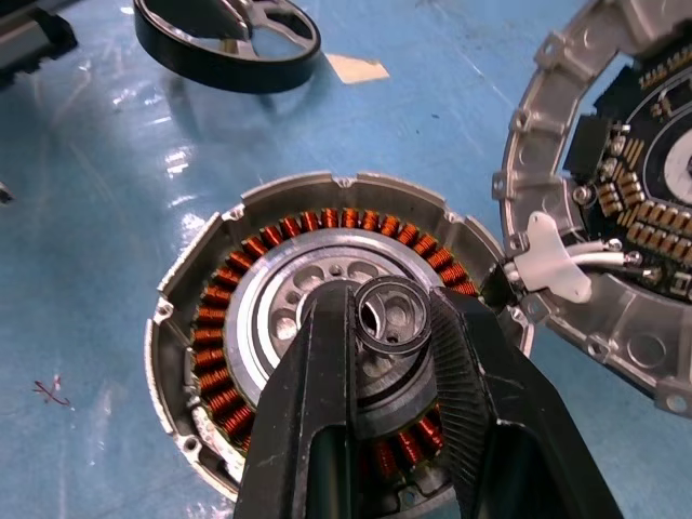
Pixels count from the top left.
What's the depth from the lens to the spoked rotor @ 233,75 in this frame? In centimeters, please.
17.8cm

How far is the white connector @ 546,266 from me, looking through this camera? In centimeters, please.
10.7cm

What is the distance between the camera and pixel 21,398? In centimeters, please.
12.8cm

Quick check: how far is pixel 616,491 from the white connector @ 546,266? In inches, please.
2.6in

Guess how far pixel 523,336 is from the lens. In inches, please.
4.3in

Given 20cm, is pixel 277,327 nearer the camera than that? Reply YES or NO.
YES

